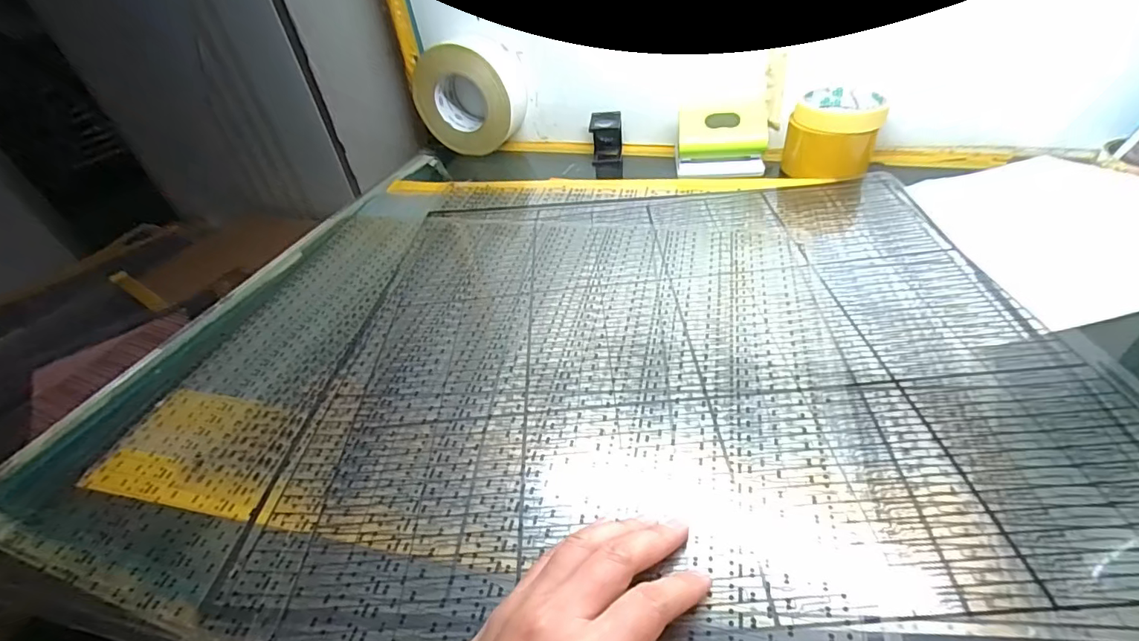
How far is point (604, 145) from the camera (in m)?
0.635
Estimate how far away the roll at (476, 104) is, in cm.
67.6
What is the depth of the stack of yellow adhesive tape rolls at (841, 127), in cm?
54.4
